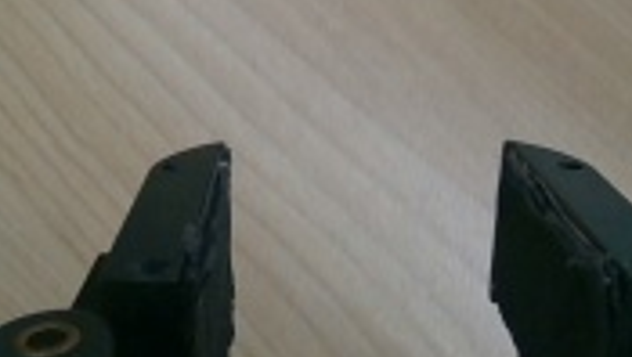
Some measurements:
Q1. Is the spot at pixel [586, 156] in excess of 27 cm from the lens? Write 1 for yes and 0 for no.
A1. 0

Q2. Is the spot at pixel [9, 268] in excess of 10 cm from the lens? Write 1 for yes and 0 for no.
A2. 1

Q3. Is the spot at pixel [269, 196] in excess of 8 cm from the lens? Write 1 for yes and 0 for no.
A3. 1

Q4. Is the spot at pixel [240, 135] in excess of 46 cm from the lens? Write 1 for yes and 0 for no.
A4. 0

